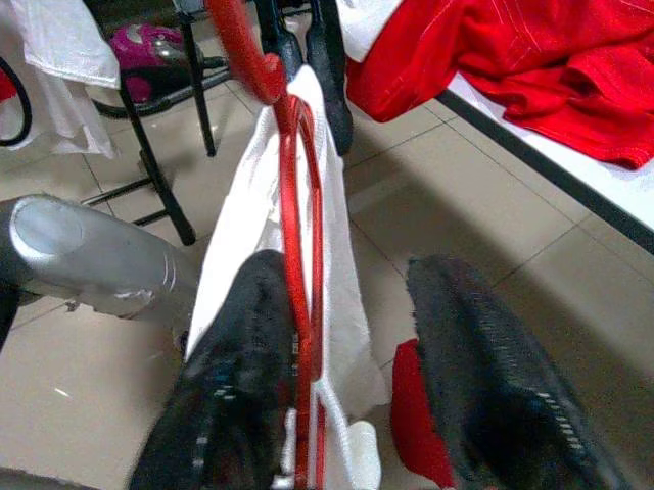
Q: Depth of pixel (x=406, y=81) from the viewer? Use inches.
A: Roughly 13.6 in from the viewpoint.
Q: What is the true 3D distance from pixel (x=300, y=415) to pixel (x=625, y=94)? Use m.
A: My estimate is 0.362 m.
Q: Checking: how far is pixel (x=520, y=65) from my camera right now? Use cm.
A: 33.3 cm, roughly.
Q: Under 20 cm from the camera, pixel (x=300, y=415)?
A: Yes.
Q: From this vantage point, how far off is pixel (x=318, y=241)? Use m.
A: Looks like 0.109 m.
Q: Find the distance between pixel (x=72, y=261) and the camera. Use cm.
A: Pixel (x=72, y=261) sits about 35.3 cm away.
